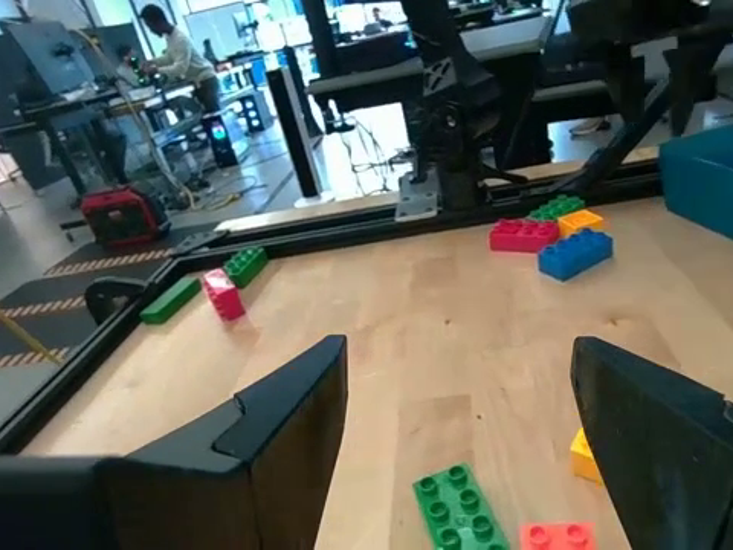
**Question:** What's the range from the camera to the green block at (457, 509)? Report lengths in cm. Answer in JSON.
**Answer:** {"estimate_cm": 23.9}

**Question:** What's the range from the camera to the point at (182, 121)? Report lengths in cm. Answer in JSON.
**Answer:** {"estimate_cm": 434.1}

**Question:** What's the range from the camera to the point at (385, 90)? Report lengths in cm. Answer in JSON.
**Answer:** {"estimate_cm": 92.0}

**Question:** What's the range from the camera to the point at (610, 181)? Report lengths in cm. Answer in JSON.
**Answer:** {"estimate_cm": 55.0}

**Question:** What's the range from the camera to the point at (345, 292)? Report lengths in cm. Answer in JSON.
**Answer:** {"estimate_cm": 50.5}

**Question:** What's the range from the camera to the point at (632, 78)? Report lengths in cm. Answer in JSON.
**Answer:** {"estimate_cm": 41.2}

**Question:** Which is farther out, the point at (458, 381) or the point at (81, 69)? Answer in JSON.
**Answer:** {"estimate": "point at (81, 69)"}

